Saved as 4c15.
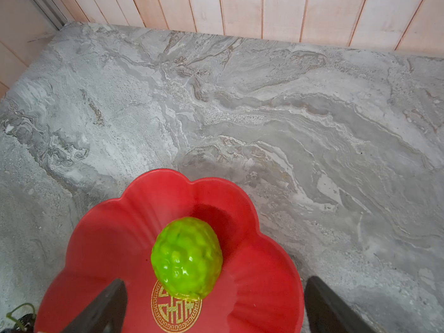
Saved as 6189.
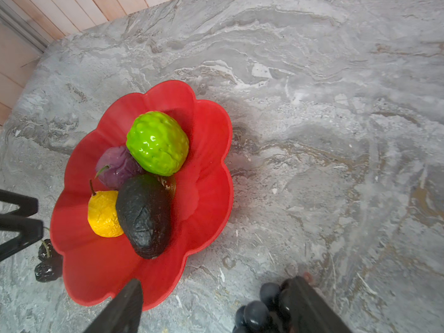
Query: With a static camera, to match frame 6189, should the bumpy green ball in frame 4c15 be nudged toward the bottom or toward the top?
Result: toward the top
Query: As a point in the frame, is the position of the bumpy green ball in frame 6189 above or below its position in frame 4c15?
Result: above
